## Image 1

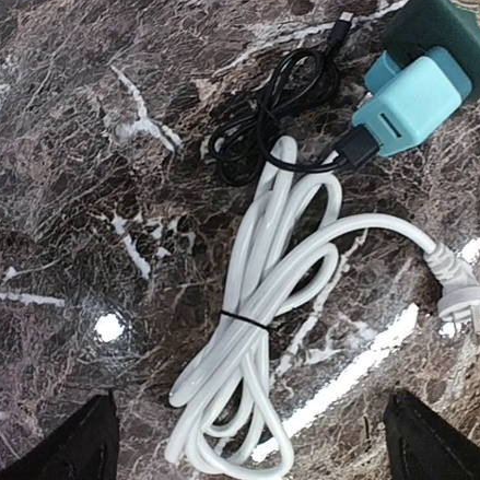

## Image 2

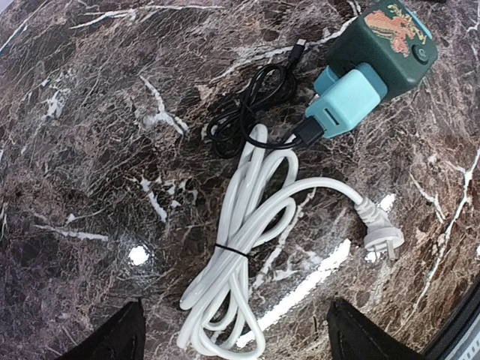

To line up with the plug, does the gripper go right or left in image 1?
right
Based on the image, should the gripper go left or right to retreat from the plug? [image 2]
left
